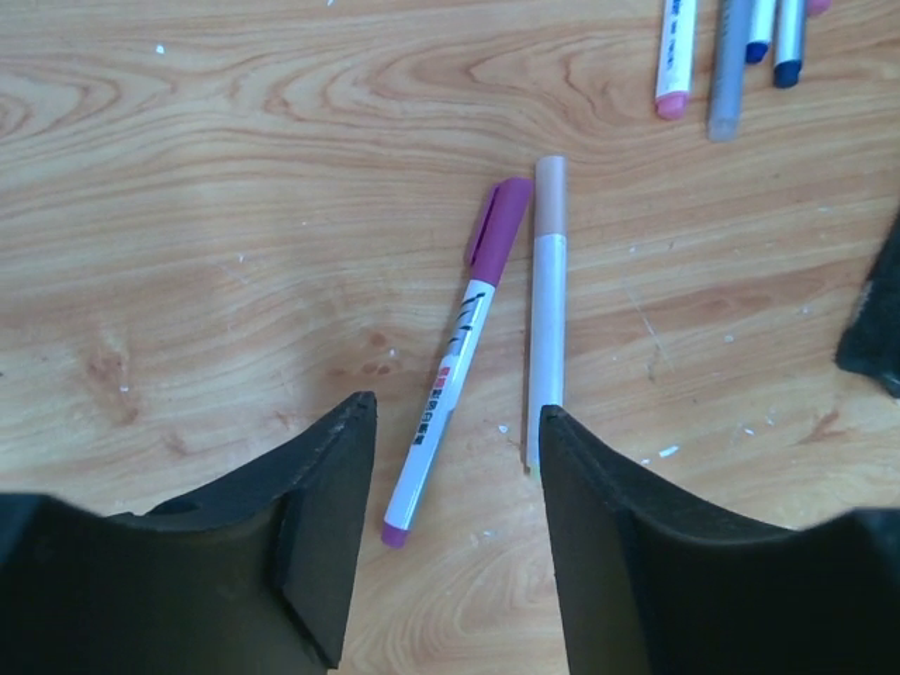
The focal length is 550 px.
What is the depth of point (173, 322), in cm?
19.0
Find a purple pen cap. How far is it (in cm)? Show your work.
Position in the image: (511, 196)
Edge pixels: (478, 278), (516, 177)
Size in pixels = sqrt((516 - 478)**2 + (278 - 177)**2) = 108 px
Physical size ~ 4.0 cm
Distance from the camera = focal length * physical size / size in pixels = 550 * 4.0 / 108 = 20.4 cm
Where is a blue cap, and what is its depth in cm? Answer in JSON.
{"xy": [785, 71], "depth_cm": 23.0}
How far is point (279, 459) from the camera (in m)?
0.10
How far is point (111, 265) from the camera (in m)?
0.19
